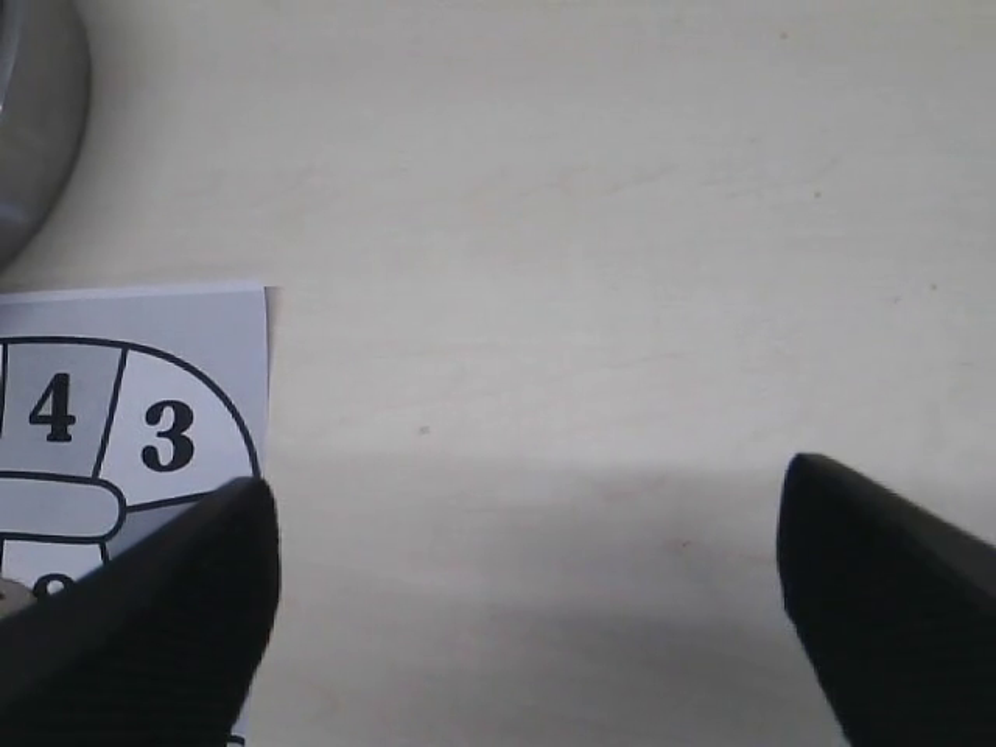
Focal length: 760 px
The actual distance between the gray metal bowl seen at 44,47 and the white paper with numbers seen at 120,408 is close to 117mm.
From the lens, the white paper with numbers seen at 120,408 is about 257mm away.
